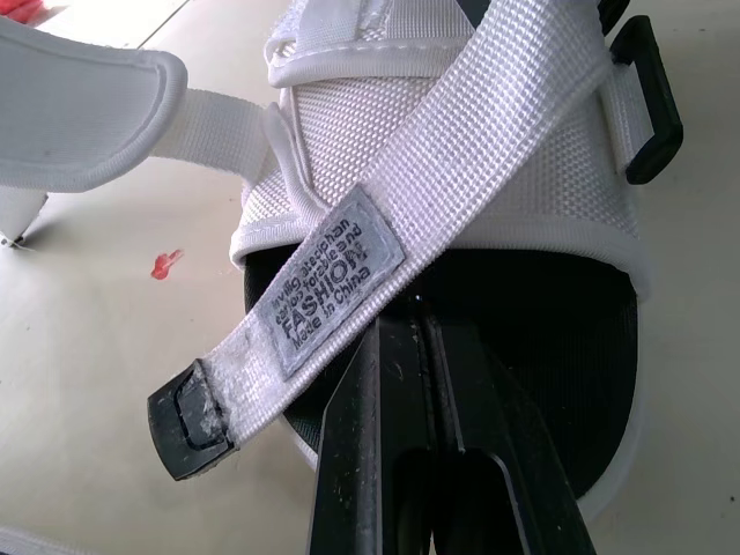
Where is the black buckle located with respect to the camera? Answer as x, y, z in cm, with axes x right, y down, z forward.
Answer:
(-4.2, 3.3, 10.3)
Camera-frame coordinates of the white webbing (x right, y down, z forward), in cm?
Answer:
(2.7, -3.5, 7.2)
Give the grey label's coordinates in the camera frame, in cm, with axes x right, y down, z forward.
Answer:
(-0.3, -0.5, 8.5)
